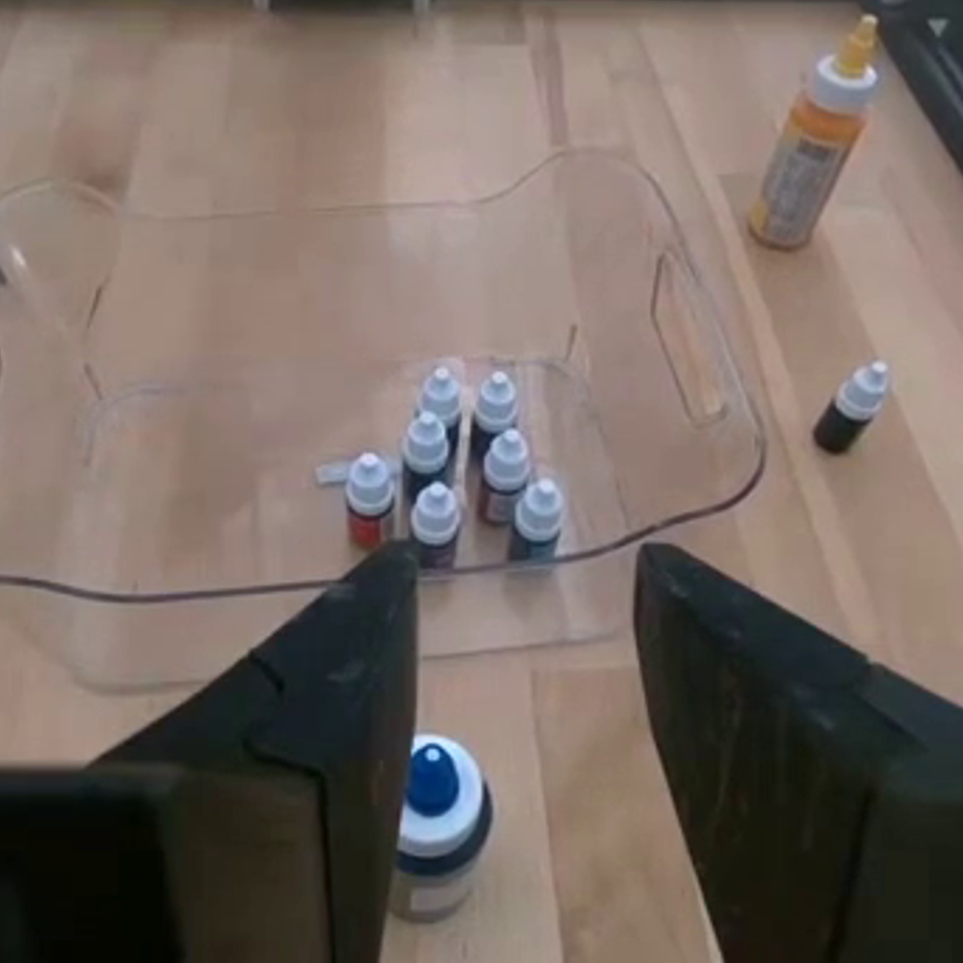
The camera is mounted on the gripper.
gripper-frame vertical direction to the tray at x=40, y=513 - down
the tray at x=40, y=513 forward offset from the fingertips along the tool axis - 242 mm
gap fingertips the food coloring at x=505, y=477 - 249 mm
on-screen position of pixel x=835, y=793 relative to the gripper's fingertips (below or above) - below
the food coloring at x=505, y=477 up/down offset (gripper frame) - down: 77 mm
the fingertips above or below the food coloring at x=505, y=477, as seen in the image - below
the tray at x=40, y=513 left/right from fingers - left: 170 mm
